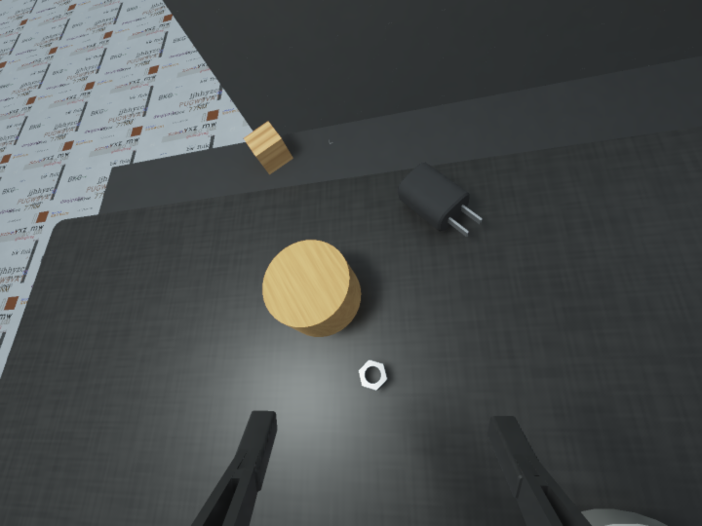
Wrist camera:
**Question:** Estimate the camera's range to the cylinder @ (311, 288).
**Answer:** 22.2 centimetres.

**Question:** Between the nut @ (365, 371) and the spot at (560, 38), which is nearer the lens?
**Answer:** The nut @ (365, 371).

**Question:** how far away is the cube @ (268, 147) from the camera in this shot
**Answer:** 28.9 centimetres.

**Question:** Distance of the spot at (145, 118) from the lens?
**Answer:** 145.2 centimetres.

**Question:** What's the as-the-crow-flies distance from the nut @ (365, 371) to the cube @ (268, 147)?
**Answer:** 19.3 centimetres.

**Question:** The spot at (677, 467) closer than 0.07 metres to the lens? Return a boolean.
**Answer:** False

